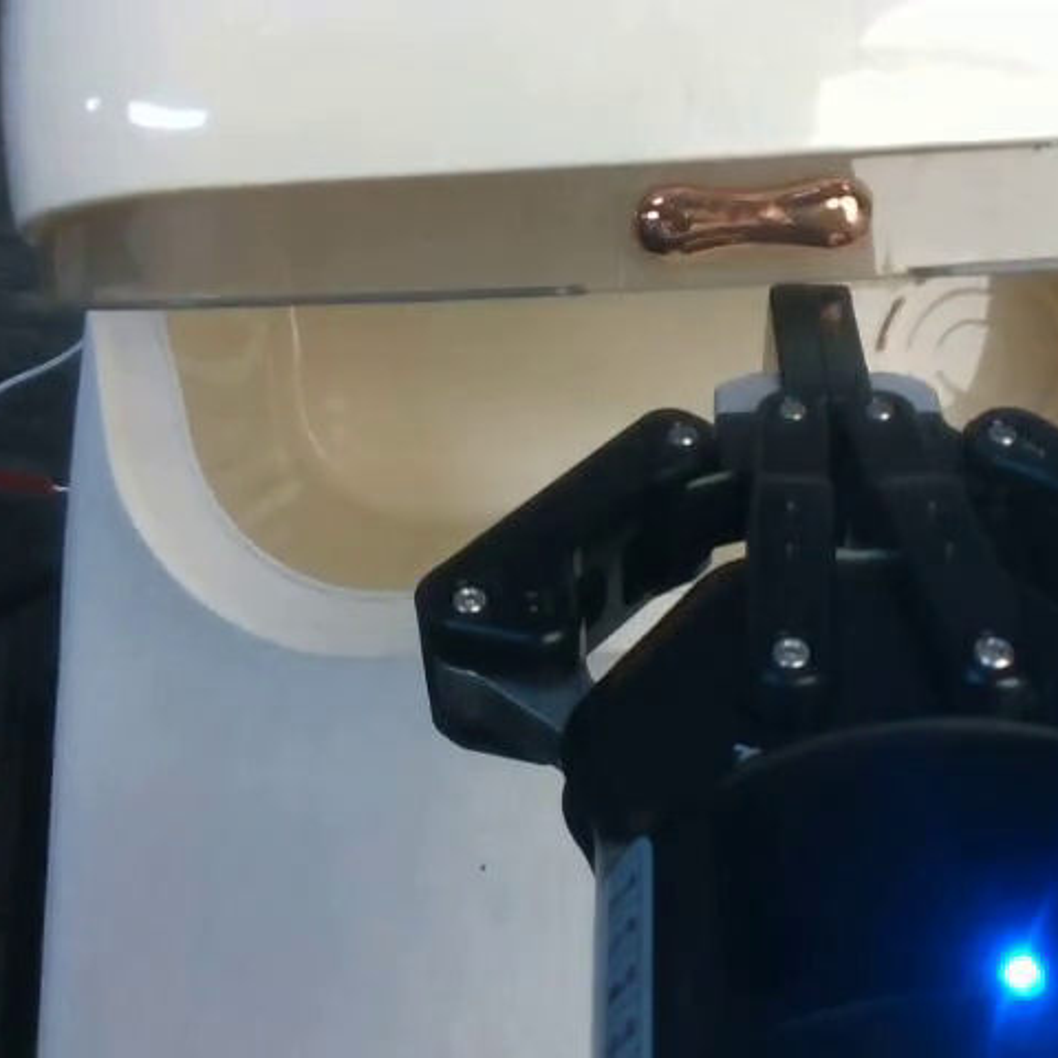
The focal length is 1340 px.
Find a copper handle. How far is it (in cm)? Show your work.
Location: (752, 217)
Edges: (633, 220), (871, 211)
Span in pixels = √((871 - 633)² + (220 - 211)²) = 238 px
Physical span ≈ 4.5 cm
Depth = focal length × physical span / span in pixels = 1340 × 4.5 / 238 = 25.3 cm
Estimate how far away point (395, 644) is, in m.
0.391
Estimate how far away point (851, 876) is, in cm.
11.2
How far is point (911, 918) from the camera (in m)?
0.107
